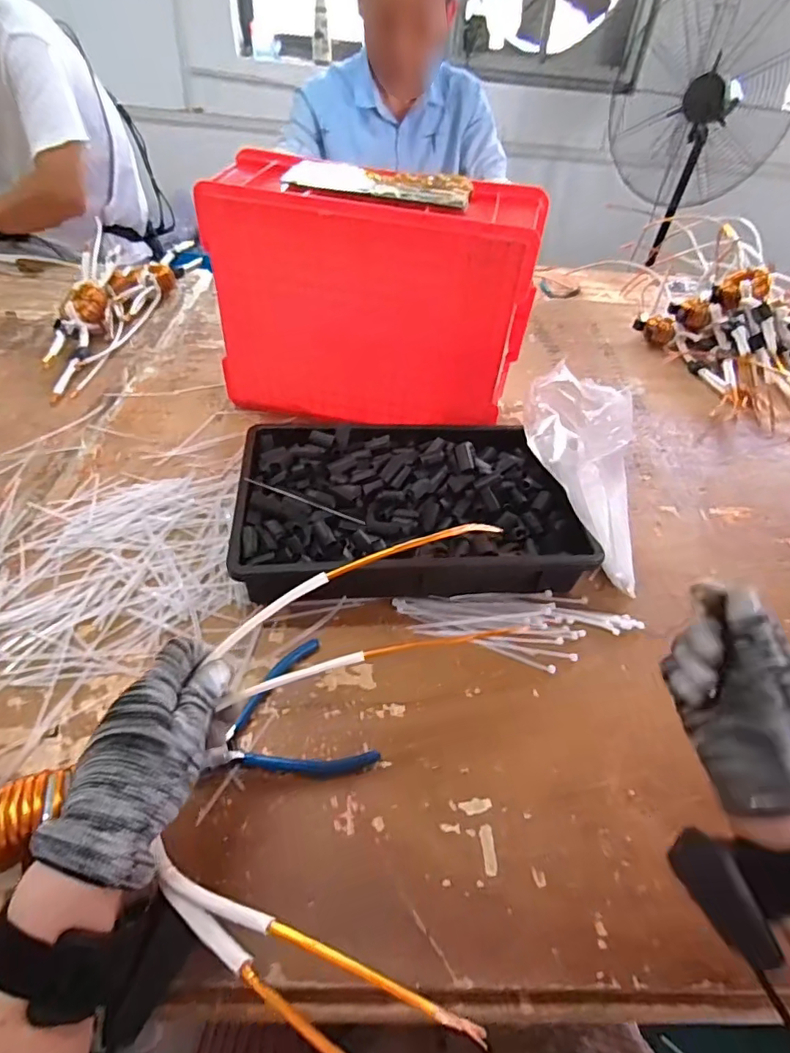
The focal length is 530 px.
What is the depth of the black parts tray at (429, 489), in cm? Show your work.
Edges: (227, 547), (600, 547)
Physical size ≈ 42.9 cm
Apparent size = 600 - 227 = 373 px
Depth = focal length · physical size / apparent size = 530 · 42.9 / 373 = 61.0 cm
